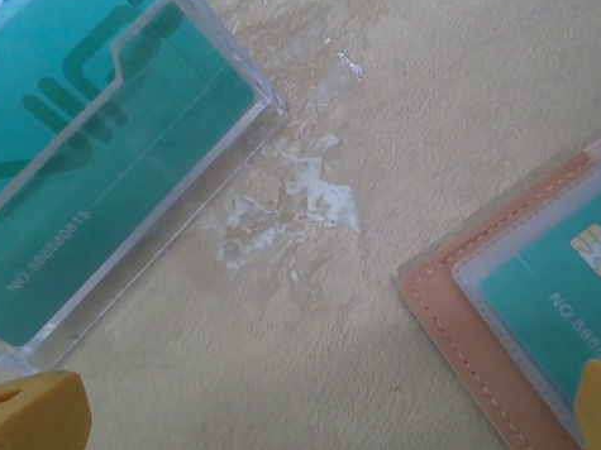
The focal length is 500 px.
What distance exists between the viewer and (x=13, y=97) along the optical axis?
0.387 feet

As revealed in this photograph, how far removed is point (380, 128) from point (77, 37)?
0.081 metres

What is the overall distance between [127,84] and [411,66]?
0.080 meters

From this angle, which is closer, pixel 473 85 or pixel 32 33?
pixel 32 33

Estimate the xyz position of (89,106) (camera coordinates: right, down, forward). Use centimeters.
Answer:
(-5.0, -2.8, 11.8)

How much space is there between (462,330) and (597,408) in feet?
0.111

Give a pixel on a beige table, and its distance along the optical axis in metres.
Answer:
(429,58), 0.143 metres

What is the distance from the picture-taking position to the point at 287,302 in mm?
132

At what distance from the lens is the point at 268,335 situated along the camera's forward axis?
130 mm

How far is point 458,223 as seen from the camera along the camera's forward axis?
127mm

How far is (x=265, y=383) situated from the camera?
12.7 cm

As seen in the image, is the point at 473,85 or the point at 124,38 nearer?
the point at 124,38

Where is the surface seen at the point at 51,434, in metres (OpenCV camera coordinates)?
(-0.043, 0.036, 0.087)

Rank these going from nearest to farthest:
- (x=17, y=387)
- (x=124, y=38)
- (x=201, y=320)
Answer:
(x=17, y=387) < (x=124, y=38) < (x=201, y=320)

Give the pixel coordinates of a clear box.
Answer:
(239, 95)

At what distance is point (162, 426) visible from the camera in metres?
0.130

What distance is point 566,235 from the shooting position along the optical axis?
0.363 feet

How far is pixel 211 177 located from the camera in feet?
0.478

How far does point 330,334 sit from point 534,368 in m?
0.048
